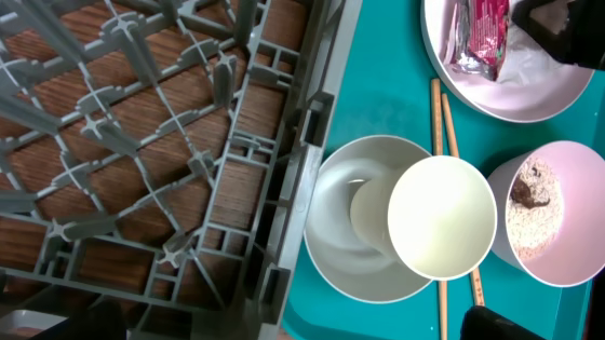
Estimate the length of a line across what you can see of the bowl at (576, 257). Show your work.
Actual size ≈ 12.0 cm
Opposite edges: (552, 143), (561, 286)
Size in pixels = √((561 − 552)² + (286 − 143)²) = 143 px
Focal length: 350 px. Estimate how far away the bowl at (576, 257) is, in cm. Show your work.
Depth = focal length × actual size / size in pixels = 350 × 12.0 / 143 = 29.4 cm
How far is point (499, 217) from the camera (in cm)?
28.1
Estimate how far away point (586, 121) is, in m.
0.351
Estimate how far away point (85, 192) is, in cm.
23.6
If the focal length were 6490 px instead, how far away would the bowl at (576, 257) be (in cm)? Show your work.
Depth = focal length × actual size / size in pixels = 6490 × 12.0 / 143 = 544.6 cm
